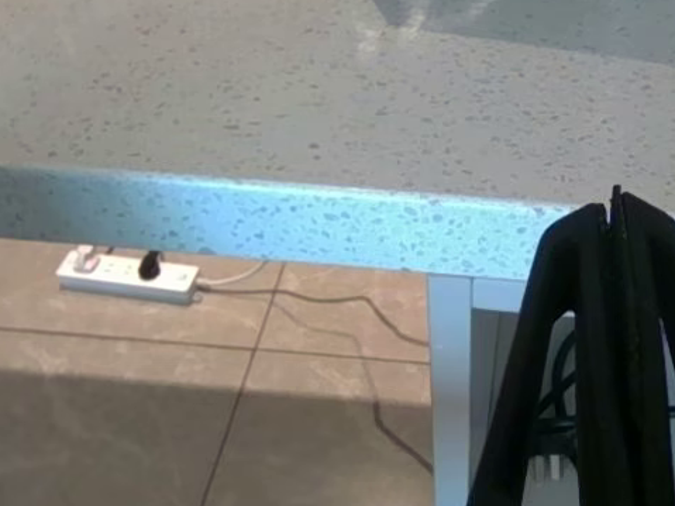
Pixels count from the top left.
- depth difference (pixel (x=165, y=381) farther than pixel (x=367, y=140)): 91.7 cm
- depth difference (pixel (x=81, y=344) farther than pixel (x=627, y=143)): 99.5 cm
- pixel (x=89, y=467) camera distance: 118.0 cm
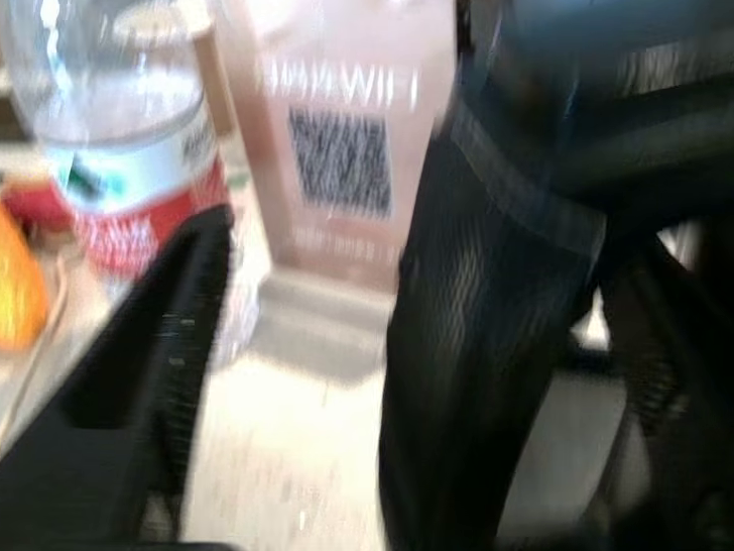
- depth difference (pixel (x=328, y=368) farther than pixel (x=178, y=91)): 5.5 cm
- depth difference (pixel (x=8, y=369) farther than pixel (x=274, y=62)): 5.5 cm
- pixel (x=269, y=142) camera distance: 28.6 cm
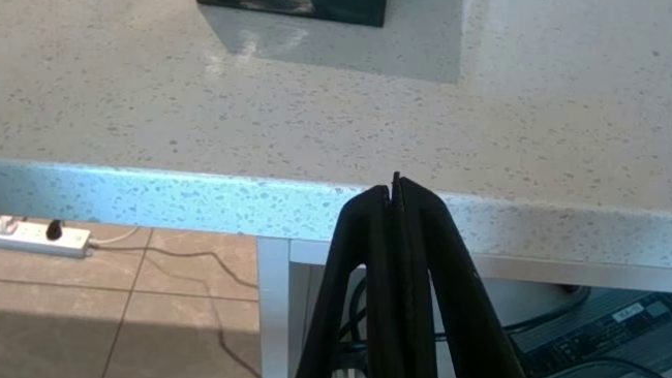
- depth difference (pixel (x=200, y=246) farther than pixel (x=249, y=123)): 95.4 cm
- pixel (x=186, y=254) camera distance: 126.9 cm
